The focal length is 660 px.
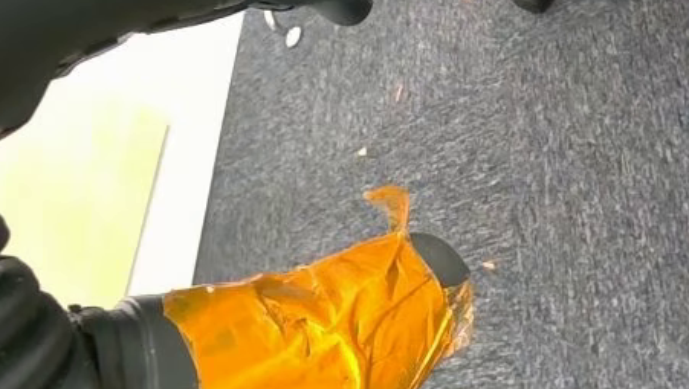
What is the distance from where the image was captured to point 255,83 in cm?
129.3

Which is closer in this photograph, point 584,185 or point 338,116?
point 584,185

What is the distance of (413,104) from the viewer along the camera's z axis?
36.10 inches

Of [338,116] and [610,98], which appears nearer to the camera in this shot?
[610,98]

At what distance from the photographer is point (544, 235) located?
0.689 m

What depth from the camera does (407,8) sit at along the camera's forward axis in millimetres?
988

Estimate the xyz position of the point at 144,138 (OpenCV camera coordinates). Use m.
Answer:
(-0.360, -0.107, 1.282)

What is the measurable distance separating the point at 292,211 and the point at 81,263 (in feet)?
1.200

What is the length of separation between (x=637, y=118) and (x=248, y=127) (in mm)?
787

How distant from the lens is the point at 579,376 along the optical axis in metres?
0.615

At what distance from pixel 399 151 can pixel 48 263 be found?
60.5 centimetres

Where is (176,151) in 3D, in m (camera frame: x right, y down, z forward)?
(-0.310, -0.083, 1.312)

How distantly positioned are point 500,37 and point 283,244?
0.471m

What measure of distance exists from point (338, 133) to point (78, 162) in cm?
46.7

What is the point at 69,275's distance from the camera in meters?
1.147

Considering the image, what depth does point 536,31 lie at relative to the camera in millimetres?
771

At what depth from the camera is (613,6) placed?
69.0cm

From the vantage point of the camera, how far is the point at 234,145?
1.283 meters

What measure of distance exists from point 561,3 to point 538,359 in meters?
0.410

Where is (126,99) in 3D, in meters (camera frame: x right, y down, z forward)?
(-0.392, -0.176, 1.275)
